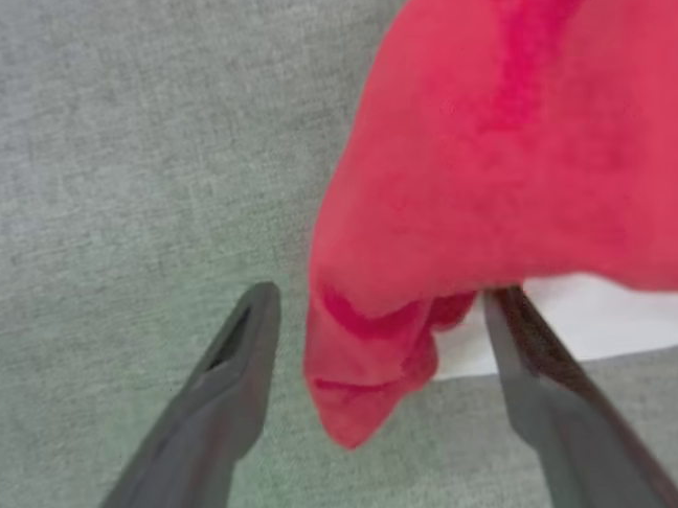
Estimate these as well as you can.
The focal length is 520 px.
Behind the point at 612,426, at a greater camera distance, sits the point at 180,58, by six centimetres.
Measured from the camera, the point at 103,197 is twelve centimetres away.
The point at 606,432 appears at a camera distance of seven centimetres.
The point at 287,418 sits twelve centimetres from the camera.
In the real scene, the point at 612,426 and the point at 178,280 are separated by nine centimetres, point to point.
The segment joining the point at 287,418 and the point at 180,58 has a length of nine centimetres.
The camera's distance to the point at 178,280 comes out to twelve centimetres.
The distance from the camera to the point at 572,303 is eleven centimetres.
